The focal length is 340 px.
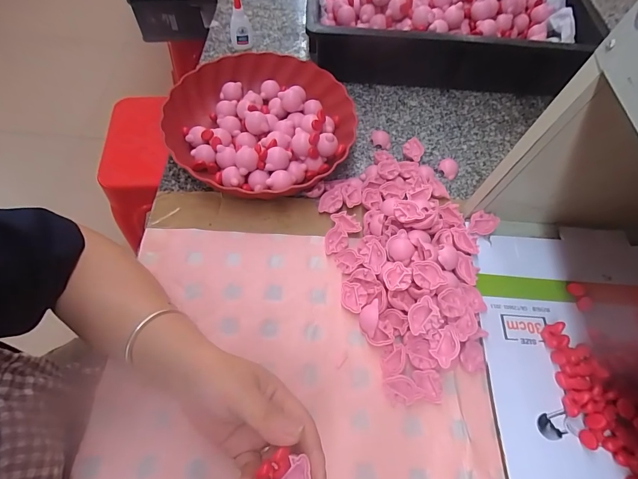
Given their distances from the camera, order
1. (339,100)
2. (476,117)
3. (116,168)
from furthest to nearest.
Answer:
(116,168) > (476,117) > (339,100)

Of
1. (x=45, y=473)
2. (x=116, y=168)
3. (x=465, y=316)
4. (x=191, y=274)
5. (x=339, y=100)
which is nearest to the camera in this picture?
(x=45, y=473)

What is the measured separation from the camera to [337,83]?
1.540 ft

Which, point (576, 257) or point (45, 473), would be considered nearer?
point (45, 473)

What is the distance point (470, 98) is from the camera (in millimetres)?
544

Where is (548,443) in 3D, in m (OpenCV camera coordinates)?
(0.210, 0.186, 0.312)

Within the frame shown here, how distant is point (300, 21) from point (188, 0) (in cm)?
40.7

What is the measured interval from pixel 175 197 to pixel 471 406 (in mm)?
398

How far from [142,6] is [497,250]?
0.958 m

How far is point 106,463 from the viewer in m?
0.293

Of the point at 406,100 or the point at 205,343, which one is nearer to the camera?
the point at 205,343

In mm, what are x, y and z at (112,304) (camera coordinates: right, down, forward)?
(-179, 56, 296)

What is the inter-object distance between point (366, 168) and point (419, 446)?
1.068ft

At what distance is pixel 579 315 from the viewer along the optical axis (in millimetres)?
370

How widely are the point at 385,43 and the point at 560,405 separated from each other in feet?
1.534

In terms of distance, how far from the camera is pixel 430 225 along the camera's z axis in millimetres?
387

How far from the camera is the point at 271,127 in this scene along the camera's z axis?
0.432 metres

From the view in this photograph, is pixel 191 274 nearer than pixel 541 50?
Yes

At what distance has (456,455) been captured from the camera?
311mm

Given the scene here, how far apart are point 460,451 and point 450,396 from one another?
0.149 feet

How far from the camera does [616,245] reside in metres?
0.409

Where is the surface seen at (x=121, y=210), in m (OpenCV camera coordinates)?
(-0.456, -0.066, 0.787)

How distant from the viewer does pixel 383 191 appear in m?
0.429
